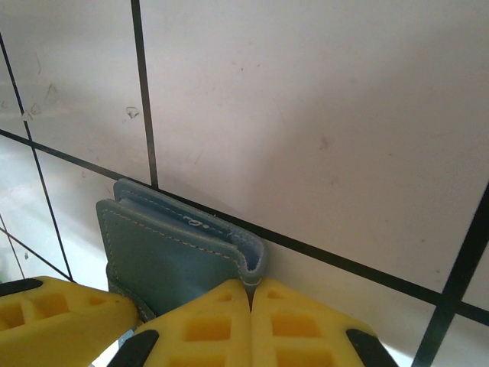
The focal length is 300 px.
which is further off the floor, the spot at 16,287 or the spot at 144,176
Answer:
The spot at 16,287
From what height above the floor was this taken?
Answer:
0.071 m
